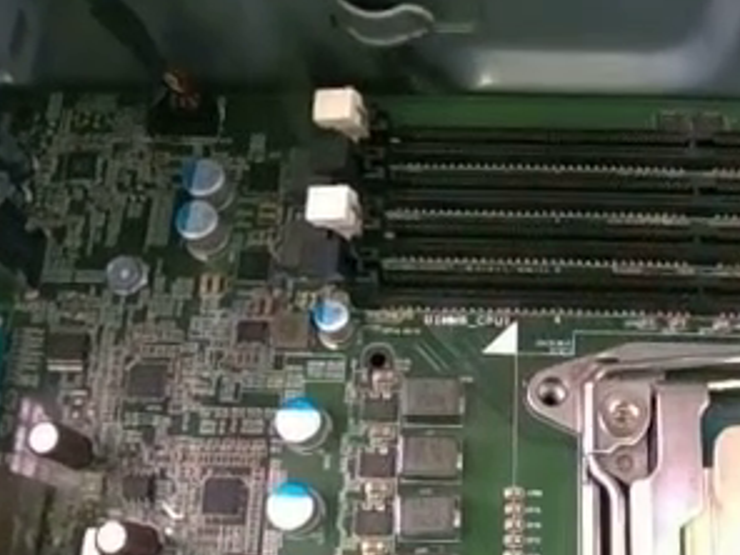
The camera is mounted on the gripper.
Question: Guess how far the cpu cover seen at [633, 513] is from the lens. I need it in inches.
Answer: 6.5

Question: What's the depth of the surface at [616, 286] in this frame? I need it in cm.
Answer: 18.3

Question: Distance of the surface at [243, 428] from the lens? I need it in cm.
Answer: 18.4

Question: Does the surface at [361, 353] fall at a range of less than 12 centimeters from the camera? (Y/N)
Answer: N

